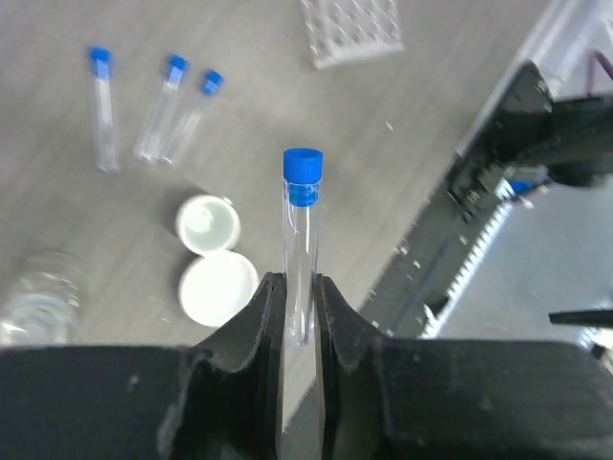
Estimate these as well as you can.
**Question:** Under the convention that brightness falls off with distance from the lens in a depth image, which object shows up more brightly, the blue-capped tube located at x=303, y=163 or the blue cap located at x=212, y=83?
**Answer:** The blue-capped tube

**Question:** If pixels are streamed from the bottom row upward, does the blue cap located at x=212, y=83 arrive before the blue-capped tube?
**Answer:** No

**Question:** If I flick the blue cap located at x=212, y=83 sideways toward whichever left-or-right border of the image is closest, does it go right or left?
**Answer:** Left

